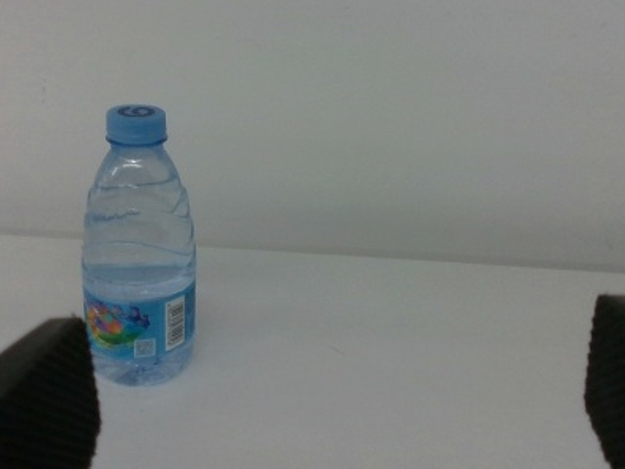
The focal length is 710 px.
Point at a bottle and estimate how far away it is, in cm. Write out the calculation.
Location: (139, 229)
Opposite edges: (138, 105), (138, 384)
Span in the image = 384 - 105 = 279 px
Real span ≈ 16.7 cm
Depth = focal length · real span / span in the image = 710 · 16.7 / 279 = 42.5 cm
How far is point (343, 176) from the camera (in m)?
0.665
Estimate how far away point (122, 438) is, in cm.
39.1
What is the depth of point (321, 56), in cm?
62.3
